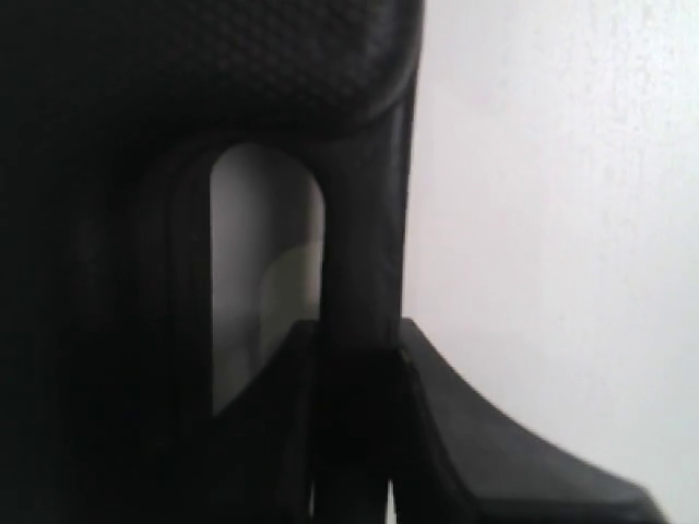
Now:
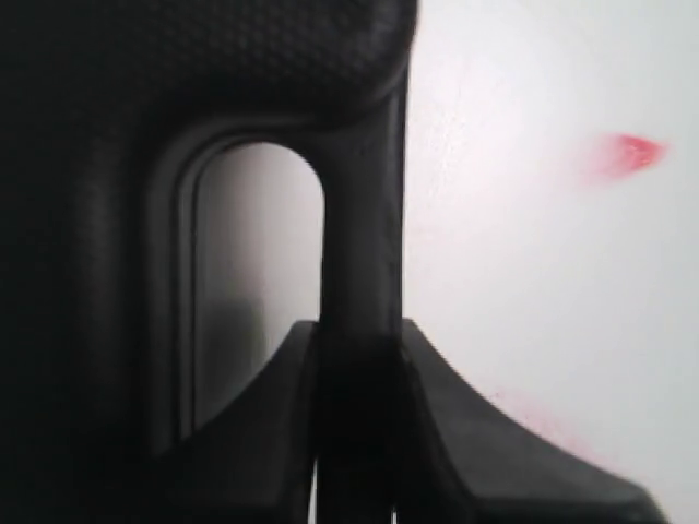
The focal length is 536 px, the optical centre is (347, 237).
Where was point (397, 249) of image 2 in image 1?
moved
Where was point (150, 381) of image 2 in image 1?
moved
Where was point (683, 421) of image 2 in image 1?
out of view
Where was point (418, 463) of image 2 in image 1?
on the gripper
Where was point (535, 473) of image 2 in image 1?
on the gripper
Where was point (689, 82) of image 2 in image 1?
out of view
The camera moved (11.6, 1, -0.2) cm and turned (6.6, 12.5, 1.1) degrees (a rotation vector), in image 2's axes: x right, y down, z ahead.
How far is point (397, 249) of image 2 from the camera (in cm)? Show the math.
Same point in image 1: it moved, so can't triangulate
Depth ≈ 8.8 cm
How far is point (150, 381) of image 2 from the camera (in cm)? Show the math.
Same point in image 1: it moved, so can't triangulate
Depth ≈ 7.8 cm
